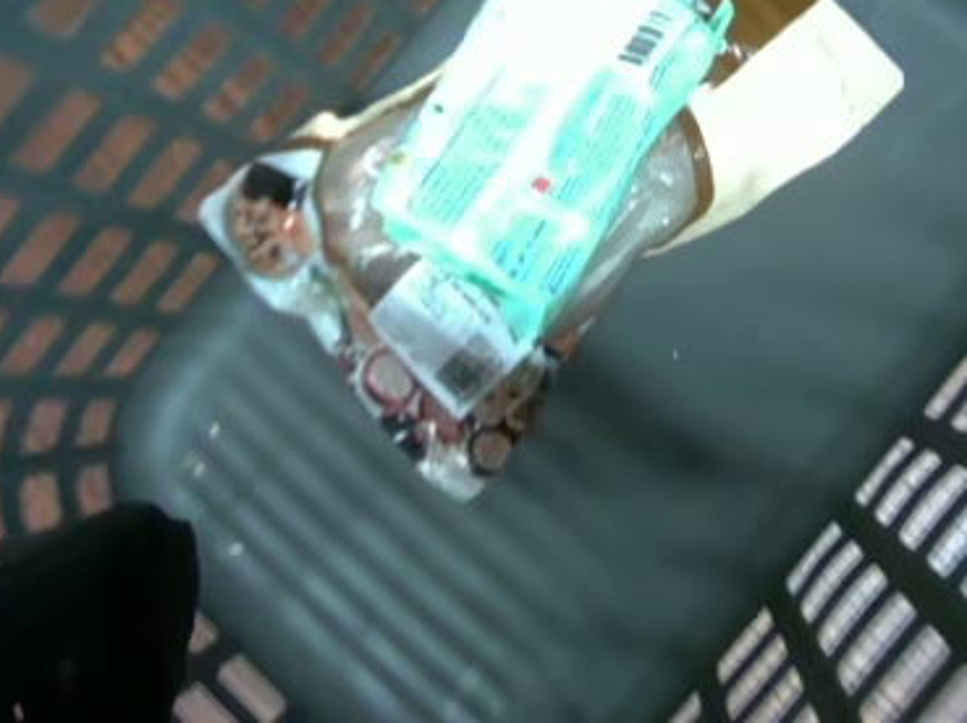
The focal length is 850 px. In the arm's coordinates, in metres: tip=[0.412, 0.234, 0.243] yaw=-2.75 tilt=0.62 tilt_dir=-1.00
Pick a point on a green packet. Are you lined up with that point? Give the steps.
Green packet: pixel (575, 72)
Where the gripper would land if lowered vertically: (666, 439)
Gap right in the picture ~ -0.027 m
Gap up in the picture ~ 0.119 m
Picture right, in the arm's axes = (cos(yaw), sin(yaw)) = (cos(-2.75), sin(-2.75)) = (-0.924, -0.382)
Picture up, in the arm's axes = (-sin(yaw), cos(yaw)) = (0.382, -0.924)
Move = gap right * picture right + gap up * picture up = -0.027 * (-0.924, -0.382) + 0.119 * (0.382, -0.924) = (0.070, -0.100) m
Goal = tip + move = (0.412, 0.234) + (0.070, -0.100) = (0.482, 0.134) m
Length of the move = sqrt(0.070**2 + (-0.100)**2) = 0.122 m
Lined up (within 0.02 m)? 0.122 >= 0.02, so no
